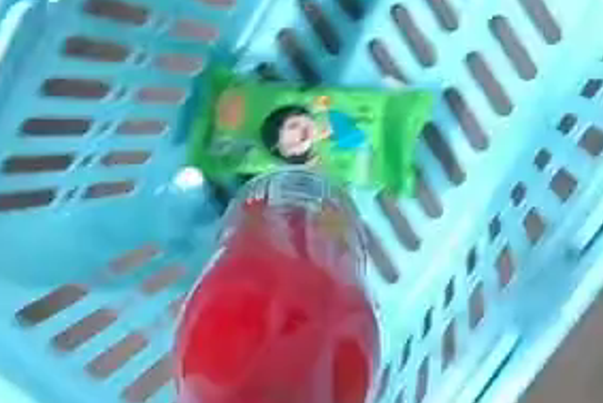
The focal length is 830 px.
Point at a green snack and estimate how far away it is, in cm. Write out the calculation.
Pixel: (254, 124)
Opposite edges: (192, 119), (416, 148)
Apparent size = √((416 − 192)² + (148 − 119)²) = 226 px
Physical size ≈ 11.9 cm
Depth = focal length × physical size / apparent size = 830 × 11.9 / 226 = 43.7 cm
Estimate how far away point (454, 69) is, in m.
0.433
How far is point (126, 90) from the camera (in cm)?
39.0
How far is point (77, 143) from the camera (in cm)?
38.2
